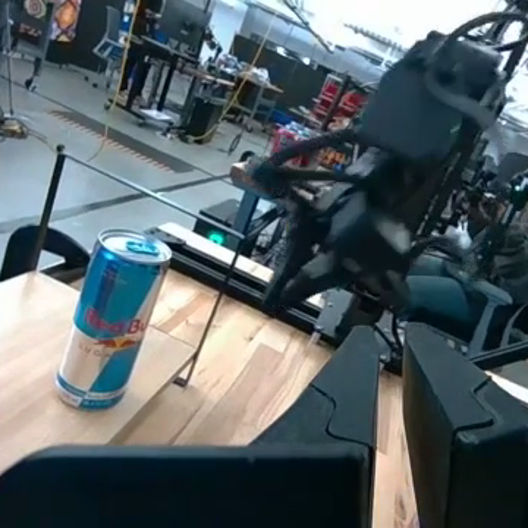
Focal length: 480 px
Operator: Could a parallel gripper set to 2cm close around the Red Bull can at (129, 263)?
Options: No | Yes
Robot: No
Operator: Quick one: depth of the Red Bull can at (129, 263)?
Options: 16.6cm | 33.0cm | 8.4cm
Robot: 33.0cm
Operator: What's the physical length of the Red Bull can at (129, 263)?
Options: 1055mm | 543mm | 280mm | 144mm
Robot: 144mm
